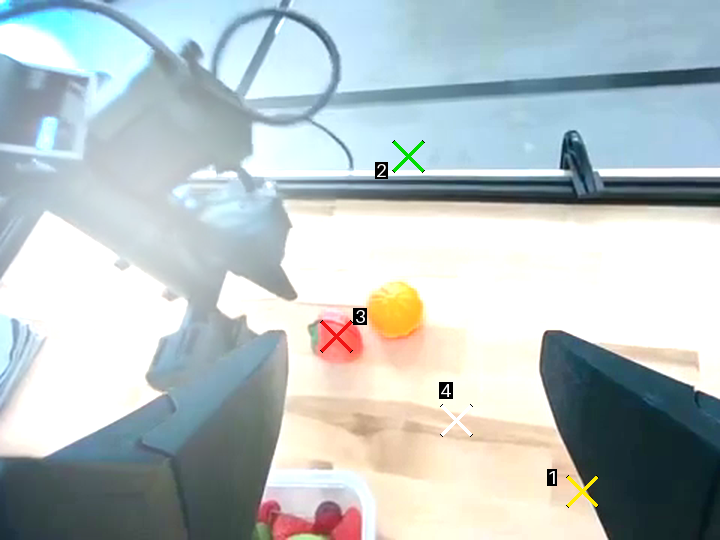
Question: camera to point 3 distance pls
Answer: From the lens, point 3 is about 431 mm away.

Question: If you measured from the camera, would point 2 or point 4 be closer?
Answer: Measured from the camera, the closer of point 2 and point 4 is point 4.

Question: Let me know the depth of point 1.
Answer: In this image, the depth of point 1 is roughly 347 mm.

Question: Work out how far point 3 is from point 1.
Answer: In the real scene, point 3 and point 1 are separated by 226 mm, point to point.

